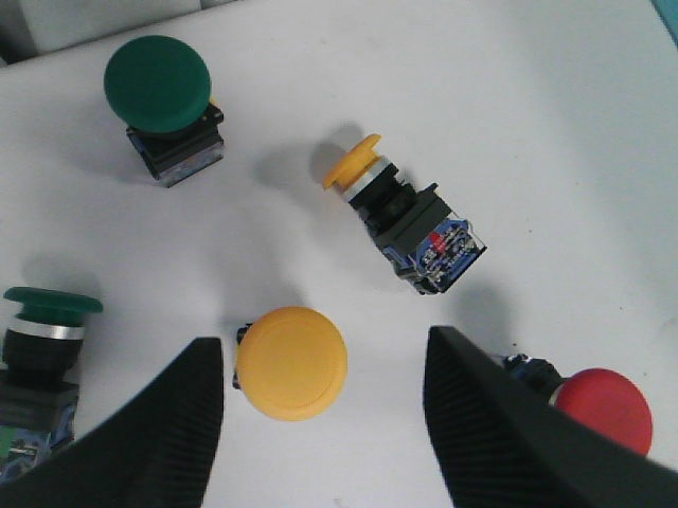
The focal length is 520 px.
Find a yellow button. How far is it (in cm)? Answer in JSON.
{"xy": [292, 362], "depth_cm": 18.0}
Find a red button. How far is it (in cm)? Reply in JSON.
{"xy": [599, 397], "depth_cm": 19.5}
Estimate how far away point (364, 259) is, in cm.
26.7
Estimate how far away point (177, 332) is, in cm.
24.7
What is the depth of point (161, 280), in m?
0.250
